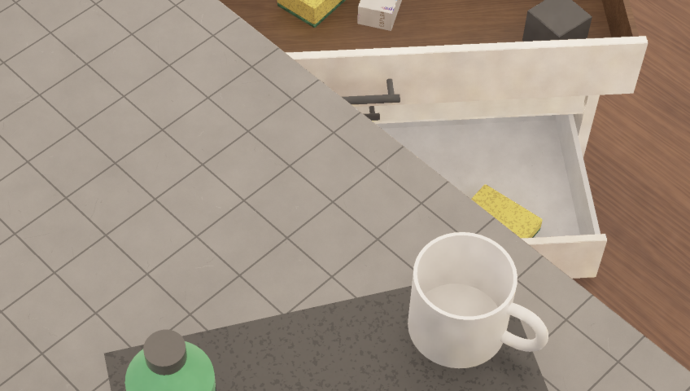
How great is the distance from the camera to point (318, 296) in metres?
1.177

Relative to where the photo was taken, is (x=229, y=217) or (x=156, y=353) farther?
(x=229, y=217)

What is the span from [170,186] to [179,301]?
0.122 metres

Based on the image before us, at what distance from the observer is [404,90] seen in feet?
5.782

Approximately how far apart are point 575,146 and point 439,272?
0.993 m

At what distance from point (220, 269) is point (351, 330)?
0.128 meters

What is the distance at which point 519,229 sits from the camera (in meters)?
2.075

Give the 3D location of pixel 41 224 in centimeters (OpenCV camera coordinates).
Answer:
(-26.9, 2.6, 121.5)

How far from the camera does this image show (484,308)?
1168mm

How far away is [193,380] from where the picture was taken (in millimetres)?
992

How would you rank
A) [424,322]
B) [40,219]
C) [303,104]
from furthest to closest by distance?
1. [303,104]
2. [40,219]
3. [424,322]

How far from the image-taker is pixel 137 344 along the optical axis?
1146 mm

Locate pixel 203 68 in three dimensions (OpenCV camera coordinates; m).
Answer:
(-0.137, -0.122, 1.326)

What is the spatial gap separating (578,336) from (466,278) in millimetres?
105

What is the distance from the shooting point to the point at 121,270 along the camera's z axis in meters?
1.189

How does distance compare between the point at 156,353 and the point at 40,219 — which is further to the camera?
the point at 40,219

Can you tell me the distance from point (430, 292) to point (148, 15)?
1.383 ft

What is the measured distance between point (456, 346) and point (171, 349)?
0.828ft

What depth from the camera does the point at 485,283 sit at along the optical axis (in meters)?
1.165

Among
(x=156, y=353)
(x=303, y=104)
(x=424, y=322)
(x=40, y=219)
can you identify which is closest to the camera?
(x=156, y=353)

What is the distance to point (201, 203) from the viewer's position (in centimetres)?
123.2

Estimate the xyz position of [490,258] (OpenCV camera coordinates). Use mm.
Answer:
(120, 52, 1135)
